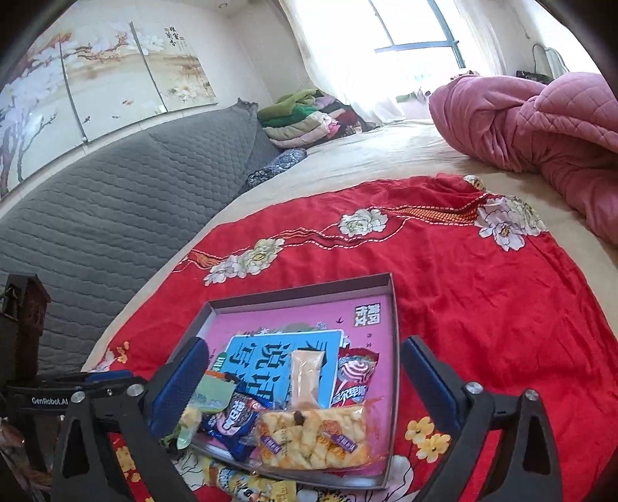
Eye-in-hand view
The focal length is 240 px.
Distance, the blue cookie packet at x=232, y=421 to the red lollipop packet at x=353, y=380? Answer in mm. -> 122mm
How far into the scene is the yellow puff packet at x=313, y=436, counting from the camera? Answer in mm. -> 131mm
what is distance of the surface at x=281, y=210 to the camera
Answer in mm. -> 633mm
